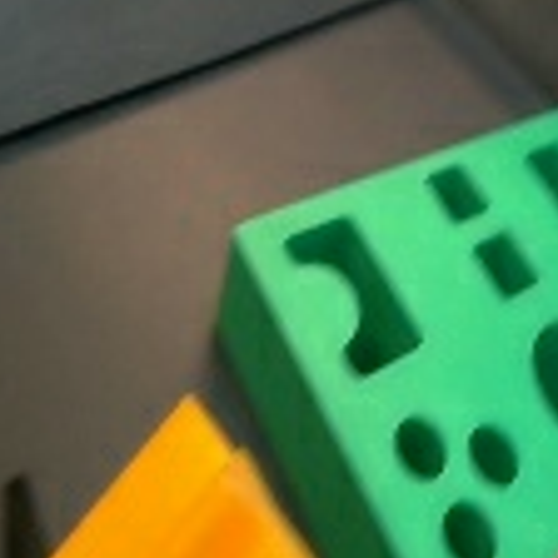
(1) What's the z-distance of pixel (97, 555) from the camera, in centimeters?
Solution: Around 20.7 cm
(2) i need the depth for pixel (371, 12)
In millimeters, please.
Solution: Around 546 mm
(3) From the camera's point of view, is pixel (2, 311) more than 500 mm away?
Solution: Nope
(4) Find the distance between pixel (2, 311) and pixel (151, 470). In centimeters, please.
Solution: Around 17.7 cm
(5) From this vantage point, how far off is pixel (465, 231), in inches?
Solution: Around 14.9 in
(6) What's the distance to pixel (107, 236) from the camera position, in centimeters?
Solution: Around 39.3 cm
